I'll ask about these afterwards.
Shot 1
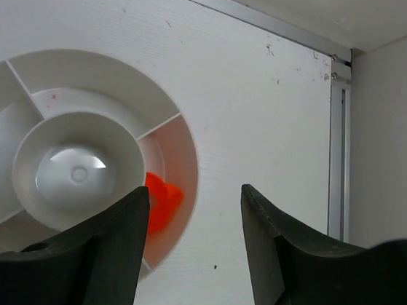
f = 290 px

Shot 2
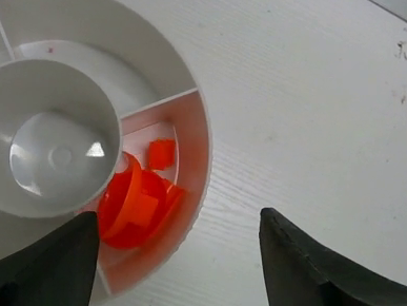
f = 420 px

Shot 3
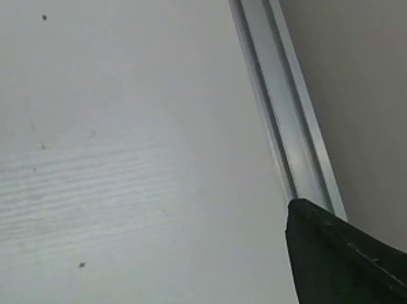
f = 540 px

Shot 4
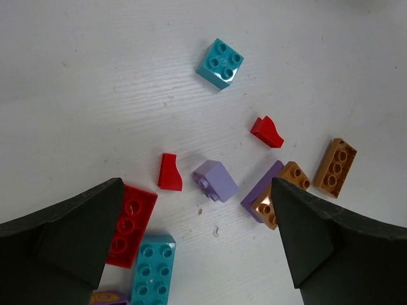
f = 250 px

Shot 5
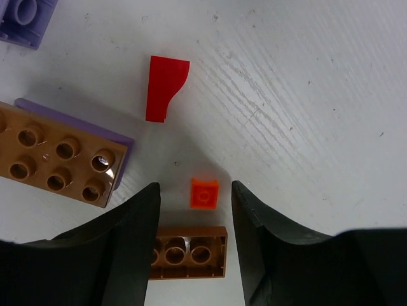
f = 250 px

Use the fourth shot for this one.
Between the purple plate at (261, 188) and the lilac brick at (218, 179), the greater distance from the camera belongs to the purple plate.
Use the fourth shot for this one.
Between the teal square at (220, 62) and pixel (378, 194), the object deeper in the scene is pixel (378, 194).
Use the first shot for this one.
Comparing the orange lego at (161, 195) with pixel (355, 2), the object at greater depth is pixel (355, 2).
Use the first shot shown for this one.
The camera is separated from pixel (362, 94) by 448 mm.
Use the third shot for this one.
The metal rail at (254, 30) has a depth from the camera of 490 mm.
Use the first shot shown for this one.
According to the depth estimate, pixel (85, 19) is 265 mm from the camera.
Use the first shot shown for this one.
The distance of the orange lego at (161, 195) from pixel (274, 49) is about 255 mm.
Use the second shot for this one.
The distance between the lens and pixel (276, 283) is 117 mm.
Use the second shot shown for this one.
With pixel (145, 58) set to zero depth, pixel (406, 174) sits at 120 mm.
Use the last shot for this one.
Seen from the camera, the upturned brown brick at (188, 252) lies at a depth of 157 mm.
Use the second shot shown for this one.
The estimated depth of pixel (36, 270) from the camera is 90 mm.
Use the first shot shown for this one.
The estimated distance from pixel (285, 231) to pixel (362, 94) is 443 mm.
